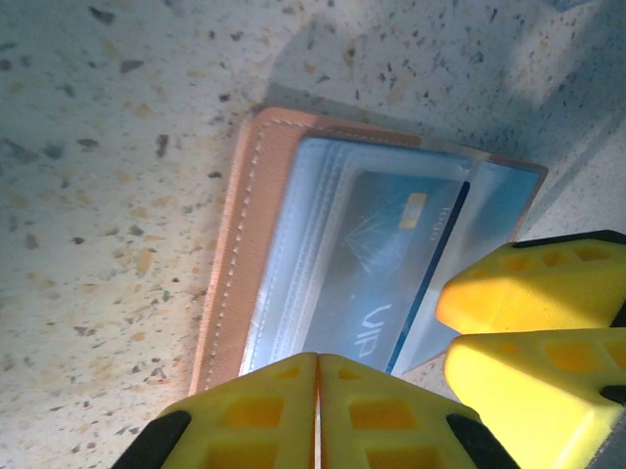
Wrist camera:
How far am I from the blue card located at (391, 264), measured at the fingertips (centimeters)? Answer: 4.1 centimeters
